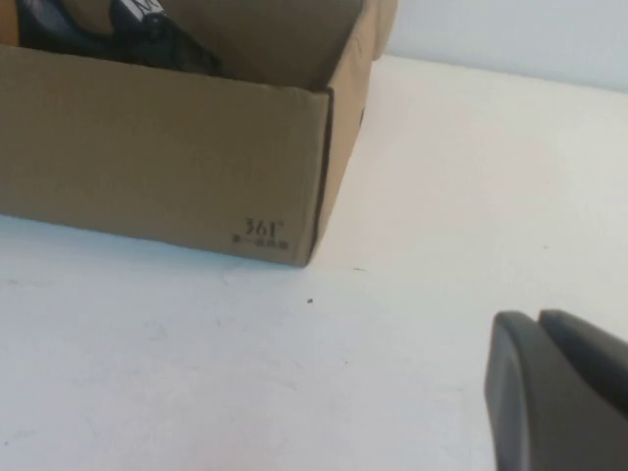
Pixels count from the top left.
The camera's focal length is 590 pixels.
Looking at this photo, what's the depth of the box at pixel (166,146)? 0.357m
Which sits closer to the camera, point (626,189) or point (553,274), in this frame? Point (553,274)
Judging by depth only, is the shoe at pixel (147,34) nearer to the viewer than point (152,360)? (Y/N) N
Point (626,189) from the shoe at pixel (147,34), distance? 0.434m
